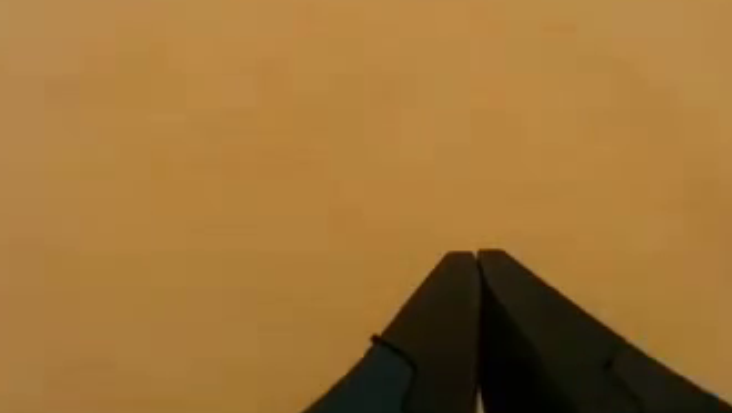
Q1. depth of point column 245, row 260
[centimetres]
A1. I'd say 14.0 centimetres.

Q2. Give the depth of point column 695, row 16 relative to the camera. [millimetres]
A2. It's roughly 166 millimetres from the lens.

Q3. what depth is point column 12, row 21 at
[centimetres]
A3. Estimated at 16.7 centimetres.

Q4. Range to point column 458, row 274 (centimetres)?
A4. 9.4 centimetres from the camera.

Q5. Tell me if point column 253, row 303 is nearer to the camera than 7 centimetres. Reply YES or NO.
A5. NO

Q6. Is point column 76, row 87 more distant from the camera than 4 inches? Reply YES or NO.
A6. YES

